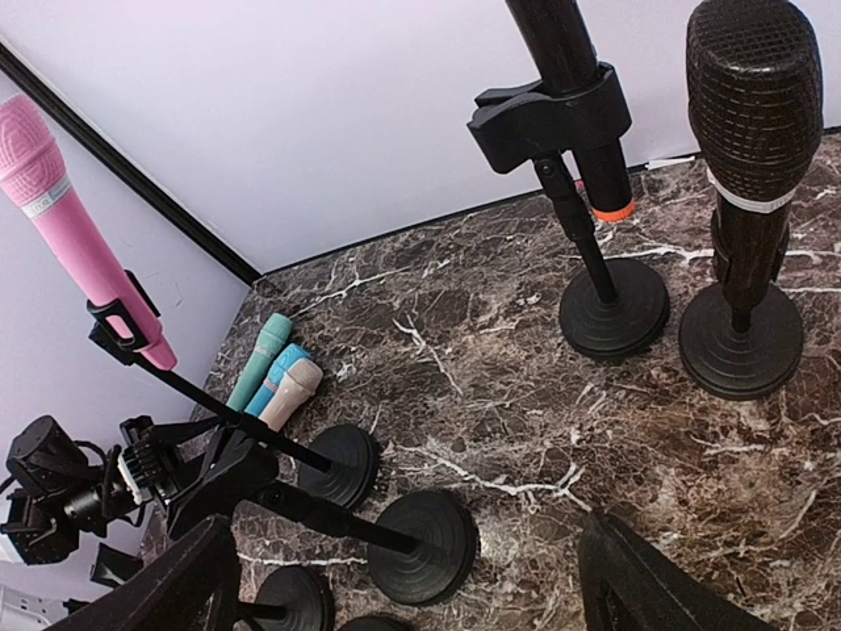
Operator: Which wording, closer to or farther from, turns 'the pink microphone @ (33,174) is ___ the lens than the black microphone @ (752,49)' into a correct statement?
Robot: farther from
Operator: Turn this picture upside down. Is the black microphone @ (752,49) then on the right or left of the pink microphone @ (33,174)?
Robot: left
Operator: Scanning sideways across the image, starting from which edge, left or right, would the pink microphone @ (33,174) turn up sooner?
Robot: left
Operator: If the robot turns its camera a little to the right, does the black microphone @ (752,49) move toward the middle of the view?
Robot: yes
